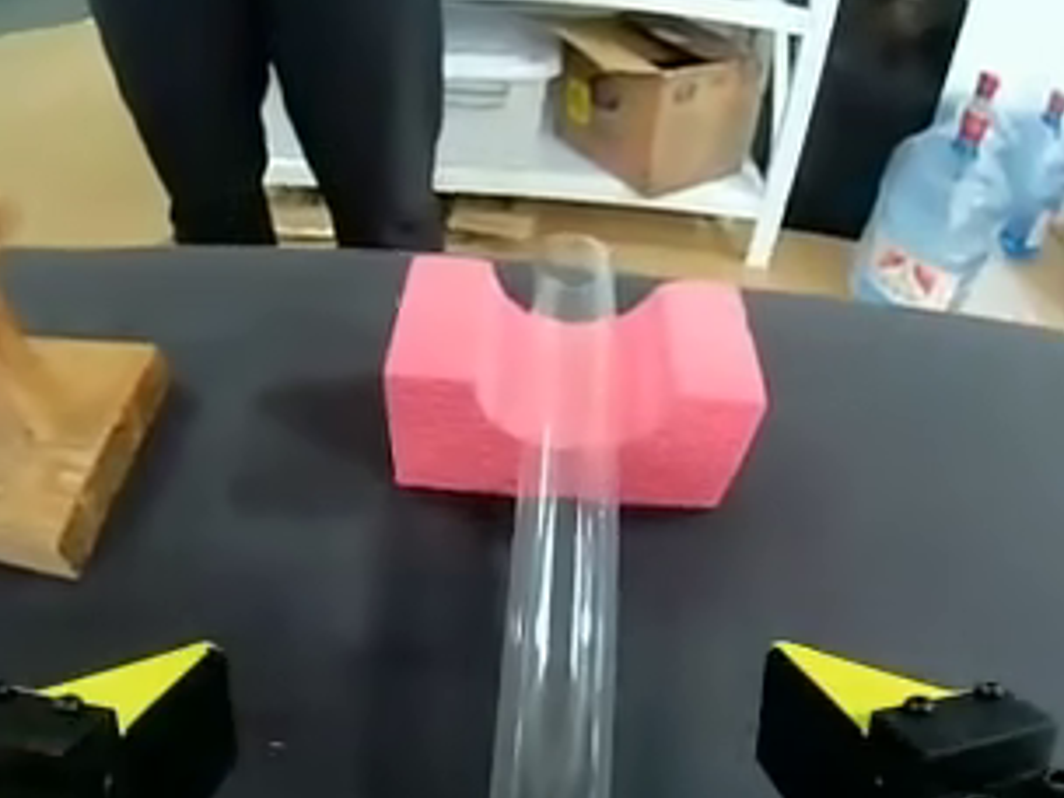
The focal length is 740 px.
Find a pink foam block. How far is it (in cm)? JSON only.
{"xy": [680, 421], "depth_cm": 15.6}
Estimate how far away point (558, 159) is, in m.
1.446
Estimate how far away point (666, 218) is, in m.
1.634
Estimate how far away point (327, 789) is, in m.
0.125
